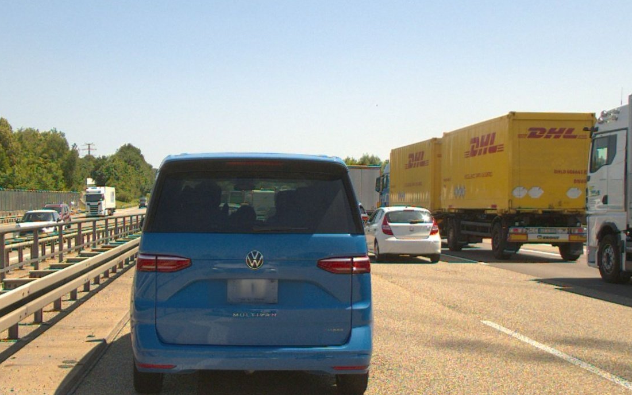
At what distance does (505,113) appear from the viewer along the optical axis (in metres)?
27.1

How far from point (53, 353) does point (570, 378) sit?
15.6 ft

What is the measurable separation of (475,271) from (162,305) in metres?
16.1

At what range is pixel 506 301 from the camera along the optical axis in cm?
1523

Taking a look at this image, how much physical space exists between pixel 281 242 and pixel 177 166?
0.94 metres

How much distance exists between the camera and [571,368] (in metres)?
8.97

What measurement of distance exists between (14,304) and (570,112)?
2192 cm

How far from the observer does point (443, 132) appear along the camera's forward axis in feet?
112

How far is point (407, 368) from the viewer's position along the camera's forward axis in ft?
28.6

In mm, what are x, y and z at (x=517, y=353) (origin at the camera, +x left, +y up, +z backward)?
(-2059, -1525, -9723)

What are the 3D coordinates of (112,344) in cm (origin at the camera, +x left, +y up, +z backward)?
(217, -150, -977)

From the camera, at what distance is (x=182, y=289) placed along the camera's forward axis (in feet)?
22.2

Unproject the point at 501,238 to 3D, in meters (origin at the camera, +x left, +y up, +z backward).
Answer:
(-5.39, -1.15, -27.67)

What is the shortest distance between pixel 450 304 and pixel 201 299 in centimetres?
860

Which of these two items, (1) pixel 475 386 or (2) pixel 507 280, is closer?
(1) pixel 475 386

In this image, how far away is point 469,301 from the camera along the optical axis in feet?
50.1

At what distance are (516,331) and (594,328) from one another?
1126mm

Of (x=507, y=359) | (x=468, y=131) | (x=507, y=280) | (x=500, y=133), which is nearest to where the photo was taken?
(x=507, y=359)

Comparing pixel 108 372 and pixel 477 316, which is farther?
pixel 477 316

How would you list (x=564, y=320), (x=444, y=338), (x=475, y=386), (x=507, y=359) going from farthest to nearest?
(x=564, y=320) > (x=444, y=338) > (x=507, y=359) > (x=475, y=386)

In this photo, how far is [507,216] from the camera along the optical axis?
27.6 metres

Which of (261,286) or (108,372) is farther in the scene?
(108,372)

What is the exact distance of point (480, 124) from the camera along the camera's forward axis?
1163 inches
